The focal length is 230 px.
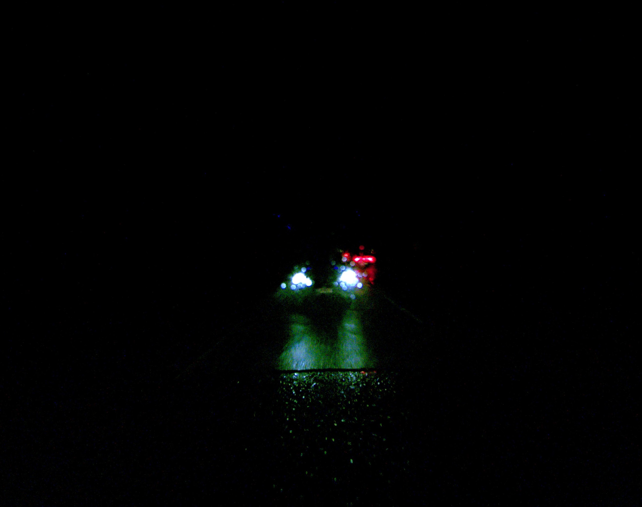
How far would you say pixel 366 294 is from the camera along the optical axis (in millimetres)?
8936

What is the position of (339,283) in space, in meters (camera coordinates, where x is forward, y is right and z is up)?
(6.42, 0.49, -0.77)

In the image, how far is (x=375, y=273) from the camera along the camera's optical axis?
16.5m

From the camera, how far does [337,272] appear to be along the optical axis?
717cm

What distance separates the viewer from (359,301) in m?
7.62

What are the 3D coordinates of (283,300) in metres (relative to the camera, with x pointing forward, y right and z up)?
(8.14, -1.41, -1.61)

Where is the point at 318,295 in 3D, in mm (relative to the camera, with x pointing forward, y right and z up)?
(6328, -98, -1100)

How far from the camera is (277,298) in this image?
851cm

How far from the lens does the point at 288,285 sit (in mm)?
11141

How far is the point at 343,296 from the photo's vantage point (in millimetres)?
6475

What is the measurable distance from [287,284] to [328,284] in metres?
5.62

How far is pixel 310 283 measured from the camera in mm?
6415

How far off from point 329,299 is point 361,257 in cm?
1427

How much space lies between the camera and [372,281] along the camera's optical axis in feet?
41.4
